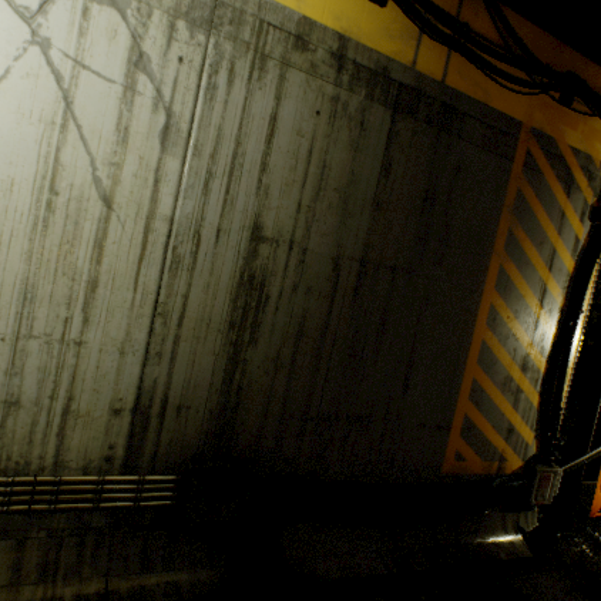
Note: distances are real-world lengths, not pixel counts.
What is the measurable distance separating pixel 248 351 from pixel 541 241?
4.24m

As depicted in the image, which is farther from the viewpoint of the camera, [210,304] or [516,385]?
[516,385]

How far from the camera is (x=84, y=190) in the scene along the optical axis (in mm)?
3481

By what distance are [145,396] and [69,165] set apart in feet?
6.72

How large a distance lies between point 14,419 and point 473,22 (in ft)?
19.8

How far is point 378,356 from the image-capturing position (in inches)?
204

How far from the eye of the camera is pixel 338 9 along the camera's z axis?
431cm

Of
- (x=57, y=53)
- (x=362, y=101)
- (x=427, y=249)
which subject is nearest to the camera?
(x=57, y=53)

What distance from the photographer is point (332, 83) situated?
4406mm

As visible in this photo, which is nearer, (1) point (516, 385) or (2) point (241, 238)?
(2) point (241, 238)

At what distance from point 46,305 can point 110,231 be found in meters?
0.78

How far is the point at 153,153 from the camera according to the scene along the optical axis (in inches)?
145

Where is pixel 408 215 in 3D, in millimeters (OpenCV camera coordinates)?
(1153, -931, 5098)

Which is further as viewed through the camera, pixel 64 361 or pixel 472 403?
pixel 472 403

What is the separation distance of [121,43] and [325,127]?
1.96 meters

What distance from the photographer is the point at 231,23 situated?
12.6 ft

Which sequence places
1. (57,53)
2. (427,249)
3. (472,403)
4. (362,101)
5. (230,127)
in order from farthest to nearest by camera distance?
1. (472,403)
2. (427,249)
3. (362,101)
4. (230,127)
5. (57,53)

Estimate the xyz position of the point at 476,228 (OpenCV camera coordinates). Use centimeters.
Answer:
(206, -86, 562)

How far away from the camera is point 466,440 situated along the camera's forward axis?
20.0ft

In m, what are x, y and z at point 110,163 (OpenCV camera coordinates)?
(-1.55, -1.12, 3.54)

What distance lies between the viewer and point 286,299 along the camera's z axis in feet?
14.9

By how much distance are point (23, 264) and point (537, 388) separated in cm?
647

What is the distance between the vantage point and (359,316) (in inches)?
196
